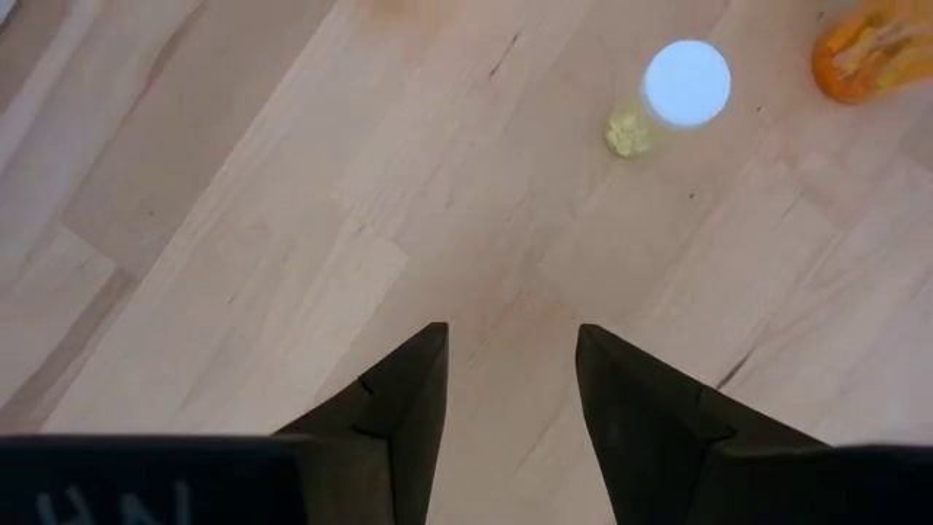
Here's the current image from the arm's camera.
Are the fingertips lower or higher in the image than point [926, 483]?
higher
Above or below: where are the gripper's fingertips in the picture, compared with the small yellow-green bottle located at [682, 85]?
below
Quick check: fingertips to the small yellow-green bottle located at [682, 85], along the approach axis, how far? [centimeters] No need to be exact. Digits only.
6
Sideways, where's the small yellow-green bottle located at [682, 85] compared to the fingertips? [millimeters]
right 56
